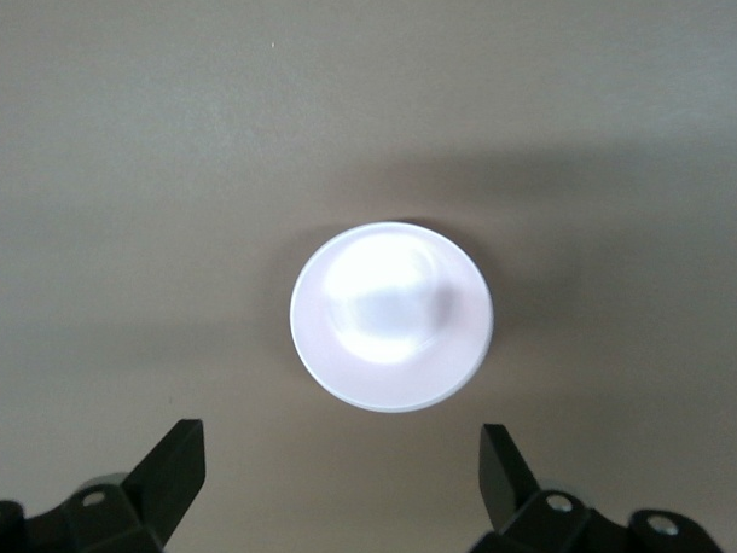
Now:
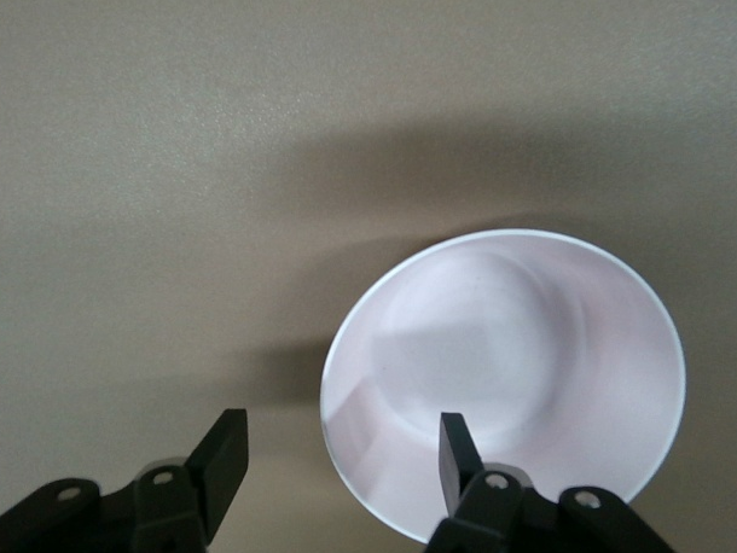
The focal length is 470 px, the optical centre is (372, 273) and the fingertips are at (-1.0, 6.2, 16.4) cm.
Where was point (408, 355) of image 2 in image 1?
[349, 298]
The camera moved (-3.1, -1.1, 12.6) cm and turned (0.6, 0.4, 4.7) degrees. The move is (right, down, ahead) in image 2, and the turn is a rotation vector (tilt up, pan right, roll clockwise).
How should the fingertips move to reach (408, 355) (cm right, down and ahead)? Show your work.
In image 1: (349, 298)
Lens distortion: small
With the camera's turn undone = (349, 298) rotated by (-0.6, -0.4, -4.7) degrees = (348, 305)
Parallax in x = 348 - 408 = -60 px
Pixels from centre = 348 - 372 = -24 px
Depth = (focal length * move right - pixels from centre * move ahead) / parallax = (470 * (-3.1) - (-24) * 12.6) / (-60) = (-1457 - (-302.4)) / (-60) = -1154.6 / (-60) = 19.2 cm
Right of the camera = (x - centre x) * depth / focal length = (408 - 372) * 19.2 / 470 = 1.5 cm
Down from the camera = (y - centre y) * depth / focal length = (355 - 273) * 19.2 / 470 = 3.3 cm
From the fingertips = (right, down, depth) - fingertips = (1.5, 3.3, 19.2) - (-1.0, 6.2, 16.4) = (2.5, -2.9, 2.8) cm
Would the fingertips close on that exact spot? no
